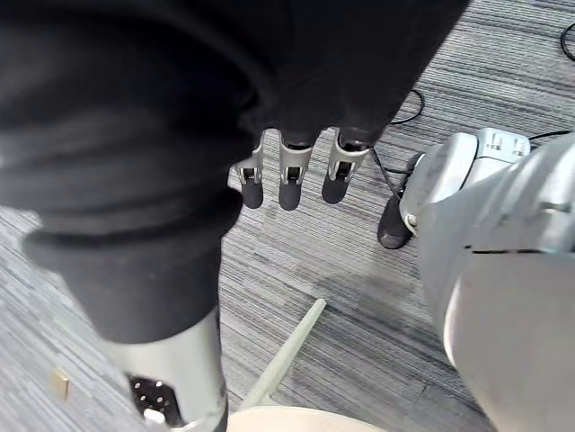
For this photo, is the surface at (x=489, y=76) or the surface at (x=544, y=221) closer to the camera?
A. the surface at (x=489, y=76) B. the surface at (x=544, y=221)
Answer: B. the surface at (x=544, y=221)
For this photo, is the surface at (x=175, y=342) or the surface at (x=530, y=84) closer to the camera?
A. the surface at (x=530, y=84) B. the surface at (x=175, y=342)
Answer: B. the surface at (x=175, y=342)
For this photo, is the surface at (x=552, y=184) or the surface at (x=433, y=51) closer to the camera?
A. the surface at (x=433, y=51) B. the surface at (x=552, y=184)
Answer: A. the surface at (x=433, y=51)
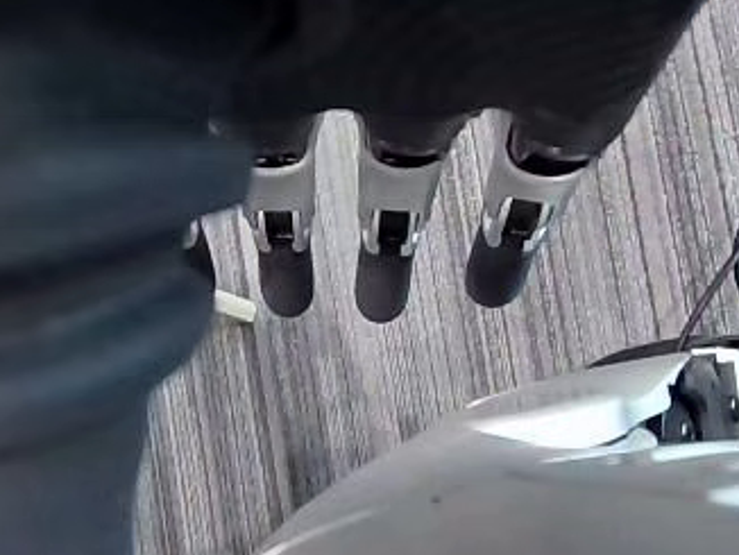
For this photo, is the surface at (x=565, y=300) or the surface at (x=12, y=232) closer to the camera?
A. the surface at (x=12, y=232) B. the surface at (x=565, y=300)
Answer: A. the surface at (x=12, y=232)
For this photo, is the surface at (x=168, y=3) or the surface at (x=377, y=445) closer to the camera?
A. the surface at (x=377, y=445) B. the surface at (x=168, y=3)
Answer: B. the surface at (x=168, y=3)
For this photo, is the surface at (x=717, y=94) or the surface at (x=522, y=193) closer to the camera?
A. the surface at (x=522, y=193) B. the surface at (x=717, y=94)
Answer: A. the surface at (x=522, y=193)
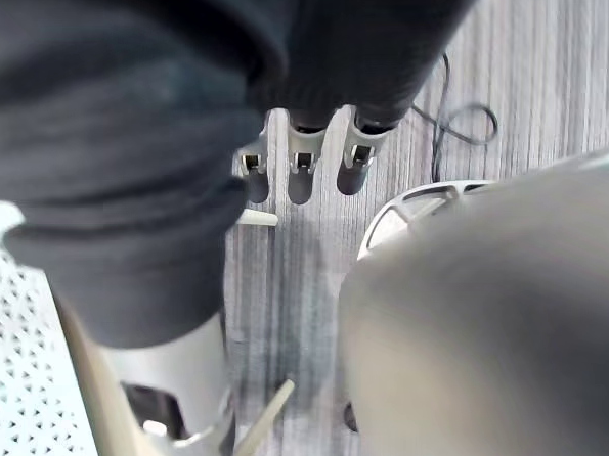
For this photo, is the surface at (x=410, y=394) or the surface at (x=338, y=97) closer to the camera?
A. the surface at (x=410, y=394) B. the surface at (x=338, y=97)
Answer: B. the surface at (x=338, y=97)
For this photo, is the surface at (x=200, y=452) or the surface at (x=31, y=71) closer to the camera?
A. the surface at (x=200, y=452) B. the surface at (x=31, y=71)
Answer: B. the surface at (x=31, y=71)
For this photo, is the surface at (x=244, y=389) or the surface at (x=191, y=391) closer to the camera?
A. the surface at (x=191, y=391) B. the surface at (x=244, y=389)
Answer: A. the surface at (x=191, y=391)
